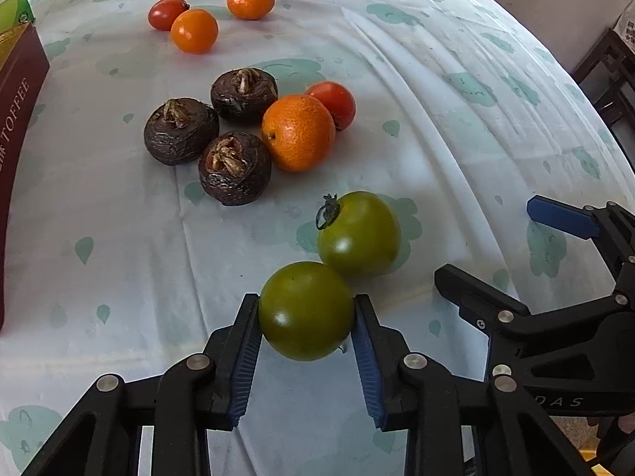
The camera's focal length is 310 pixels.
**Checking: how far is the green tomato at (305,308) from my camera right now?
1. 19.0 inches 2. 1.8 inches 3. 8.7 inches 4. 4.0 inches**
4. 4.0 inches

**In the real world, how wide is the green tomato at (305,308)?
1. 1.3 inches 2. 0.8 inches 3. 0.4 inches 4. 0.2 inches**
1. 1.3 inches

